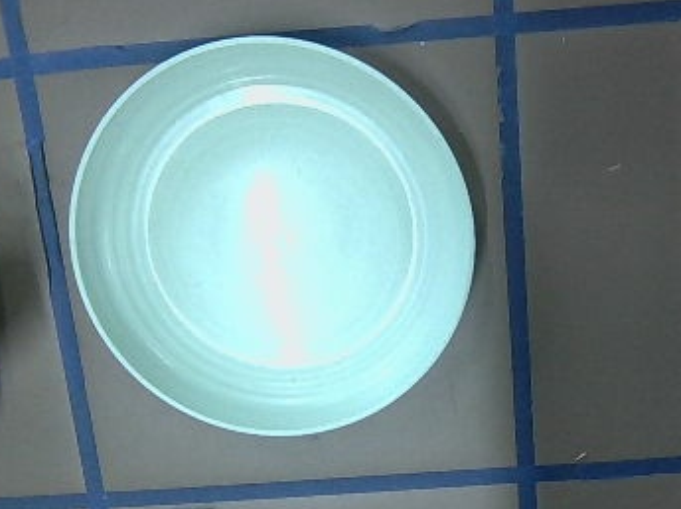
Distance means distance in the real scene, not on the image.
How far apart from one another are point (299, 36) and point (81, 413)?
232 millimetres

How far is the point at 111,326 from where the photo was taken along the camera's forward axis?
0.47 metres

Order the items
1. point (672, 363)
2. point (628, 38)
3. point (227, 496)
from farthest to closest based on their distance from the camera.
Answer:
point (227, 496), point (672, 363), point (628, 38)

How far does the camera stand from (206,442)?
0.51m

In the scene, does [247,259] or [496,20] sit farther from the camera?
[247,259]

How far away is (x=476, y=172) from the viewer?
1.512 feet

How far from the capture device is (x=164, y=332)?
18.98 inches

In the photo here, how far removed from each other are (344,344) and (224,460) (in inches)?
3.88

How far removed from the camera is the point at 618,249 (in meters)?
0.46

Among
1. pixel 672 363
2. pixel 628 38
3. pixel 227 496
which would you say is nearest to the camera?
pixel 628 38

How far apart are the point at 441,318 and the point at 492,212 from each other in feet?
0.20

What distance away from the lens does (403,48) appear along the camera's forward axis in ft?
1.49

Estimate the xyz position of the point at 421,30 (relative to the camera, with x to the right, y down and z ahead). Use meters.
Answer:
(0.039, -0.108, 0.451)

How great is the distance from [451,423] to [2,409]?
0.24m

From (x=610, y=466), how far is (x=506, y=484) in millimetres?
58

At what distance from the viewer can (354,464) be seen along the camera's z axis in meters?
0.50

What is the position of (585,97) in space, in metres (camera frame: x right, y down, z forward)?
(0.120, -0.077, 0.448)

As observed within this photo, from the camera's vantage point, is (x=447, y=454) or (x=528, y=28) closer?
(x=528, y=28)

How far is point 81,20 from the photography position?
469 mm

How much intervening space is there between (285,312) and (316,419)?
5.7cm

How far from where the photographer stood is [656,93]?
1.454 feet

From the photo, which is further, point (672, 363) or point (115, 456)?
point (115, 456)

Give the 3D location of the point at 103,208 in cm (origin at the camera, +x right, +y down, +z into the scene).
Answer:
(-11.5, -2.2, 46.6)
